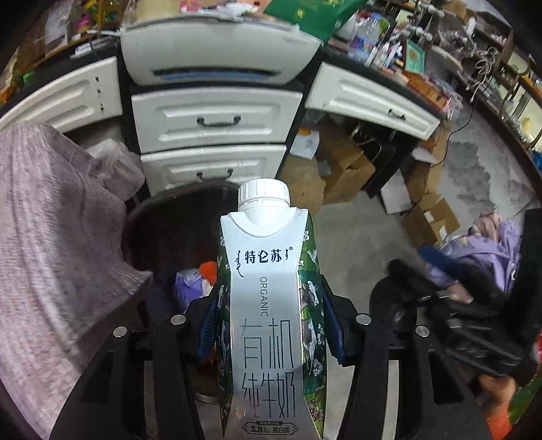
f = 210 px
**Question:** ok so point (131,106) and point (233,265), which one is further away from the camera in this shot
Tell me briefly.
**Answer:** Farther: point (131,106)

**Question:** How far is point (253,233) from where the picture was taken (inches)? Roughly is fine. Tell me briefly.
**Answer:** Maybe 4 inches.

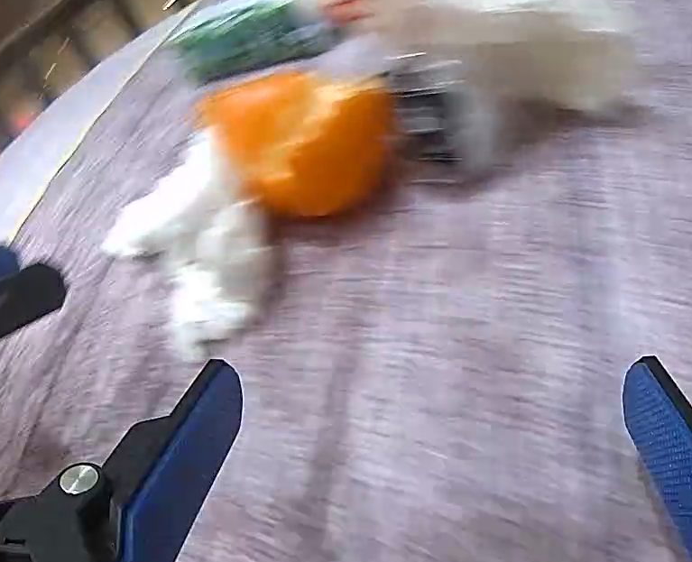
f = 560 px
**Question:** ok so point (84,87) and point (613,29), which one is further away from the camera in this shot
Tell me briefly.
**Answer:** Farther: point (84,87)

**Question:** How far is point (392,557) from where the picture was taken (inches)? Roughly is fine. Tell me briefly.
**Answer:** Maybe 6 inches.

